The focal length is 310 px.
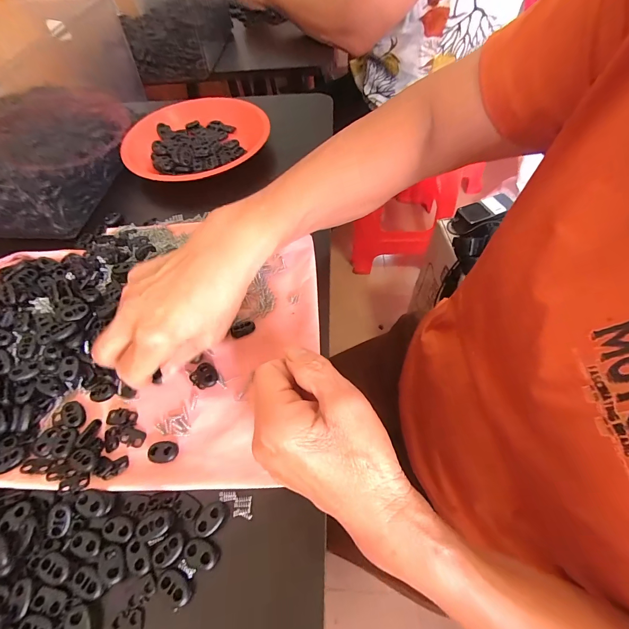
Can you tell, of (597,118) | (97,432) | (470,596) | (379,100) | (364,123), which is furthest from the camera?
(379,100)

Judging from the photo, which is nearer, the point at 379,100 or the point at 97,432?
the point at 97,432

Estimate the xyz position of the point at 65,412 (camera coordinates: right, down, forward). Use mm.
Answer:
(-193, 76, 243)

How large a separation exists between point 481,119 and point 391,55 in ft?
1.979

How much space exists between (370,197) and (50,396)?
312mm

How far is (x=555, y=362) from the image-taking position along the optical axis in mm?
199

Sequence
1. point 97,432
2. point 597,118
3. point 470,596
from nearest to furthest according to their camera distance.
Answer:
point 470,596 < point 597,118 < point 97,432

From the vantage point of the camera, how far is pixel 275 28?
714mm

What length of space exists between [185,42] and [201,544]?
0.739 m

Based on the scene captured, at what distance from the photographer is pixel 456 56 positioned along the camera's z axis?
638mm

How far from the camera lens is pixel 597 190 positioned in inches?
7.24

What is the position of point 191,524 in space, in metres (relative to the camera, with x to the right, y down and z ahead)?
(-0.081, 0.139, 0.207)

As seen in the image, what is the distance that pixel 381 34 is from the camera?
598 mm

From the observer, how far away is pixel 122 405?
9.93 inches

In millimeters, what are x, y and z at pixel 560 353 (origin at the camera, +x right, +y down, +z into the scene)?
(155, 25, 197)

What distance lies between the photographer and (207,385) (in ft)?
0.838

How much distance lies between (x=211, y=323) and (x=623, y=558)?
0.885 ft

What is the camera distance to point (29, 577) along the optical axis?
19.4cm

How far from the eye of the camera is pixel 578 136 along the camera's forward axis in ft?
0.664

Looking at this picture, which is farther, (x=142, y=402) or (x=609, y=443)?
(x=142, y=402)

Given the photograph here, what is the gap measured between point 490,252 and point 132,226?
0.373m

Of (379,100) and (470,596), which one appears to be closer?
(470,596)

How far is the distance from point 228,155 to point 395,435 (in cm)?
42.9
